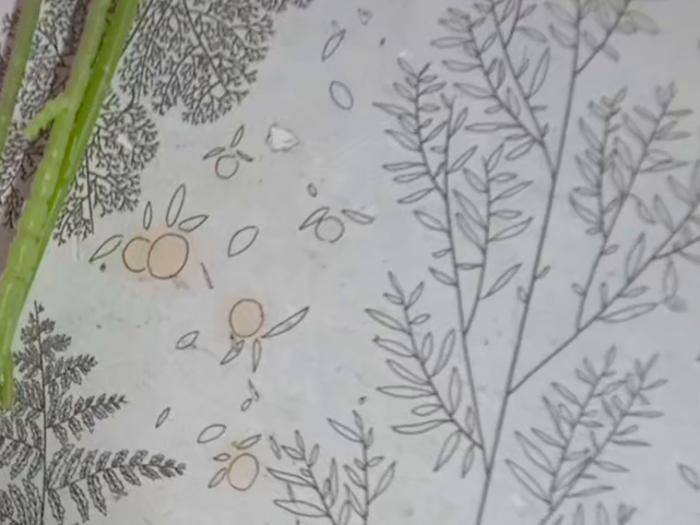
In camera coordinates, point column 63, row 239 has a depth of 0.176 m.
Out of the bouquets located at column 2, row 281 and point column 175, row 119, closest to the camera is the bouquets located at column 2, row 281.
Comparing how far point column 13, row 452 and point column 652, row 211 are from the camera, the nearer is point column 13, row 452.
